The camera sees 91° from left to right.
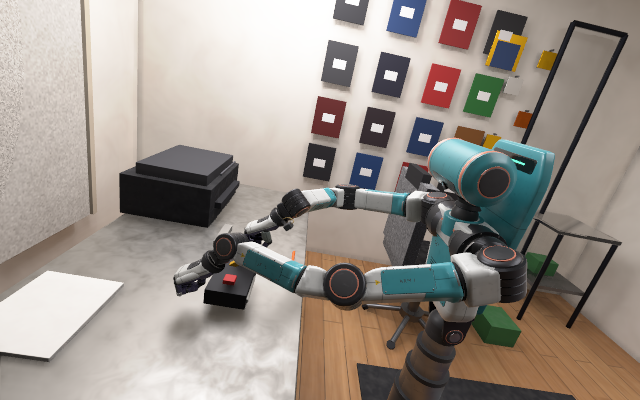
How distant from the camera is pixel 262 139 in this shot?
2.574m

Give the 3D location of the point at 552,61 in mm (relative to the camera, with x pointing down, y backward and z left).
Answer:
(-1035, -2342, -1737)

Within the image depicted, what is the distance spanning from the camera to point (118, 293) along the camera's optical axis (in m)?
0.911

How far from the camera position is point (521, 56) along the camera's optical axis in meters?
2.382

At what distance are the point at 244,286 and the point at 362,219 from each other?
1.981 meters

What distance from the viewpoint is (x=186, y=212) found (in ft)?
4.454

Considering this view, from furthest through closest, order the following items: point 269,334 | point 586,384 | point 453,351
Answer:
point 586,384
point 453,351
point 269,334

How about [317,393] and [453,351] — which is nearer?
[453,351]

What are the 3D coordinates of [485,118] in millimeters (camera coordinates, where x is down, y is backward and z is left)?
(-659, -2533, -1338)

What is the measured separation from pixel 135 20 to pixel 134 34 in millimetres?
94

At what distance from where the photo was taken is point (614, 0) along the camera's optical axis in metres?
2.263

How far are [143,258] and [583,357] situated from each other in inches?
115.51

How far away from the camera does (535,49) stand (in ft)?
7.764

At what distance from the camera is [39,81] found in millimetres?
1466

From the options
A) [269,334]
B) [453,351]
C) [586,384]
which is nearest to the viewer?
[269,334]

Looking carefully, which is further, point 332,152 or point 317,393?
point 332,152

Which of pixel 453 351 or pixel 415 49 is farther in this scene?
pixel 415 49

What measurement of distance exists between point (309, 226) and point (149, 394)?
2202 mm

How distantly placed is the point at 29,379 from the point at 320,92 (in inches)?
89.06

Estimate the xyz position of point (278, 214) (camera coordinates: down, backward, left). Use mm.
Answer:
(45, -972, 129)

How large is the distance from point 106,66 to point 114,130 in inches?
17.06

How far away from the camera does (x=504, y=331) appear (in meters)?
2.160

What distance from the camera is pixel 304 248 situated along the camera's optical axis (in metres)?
1.387
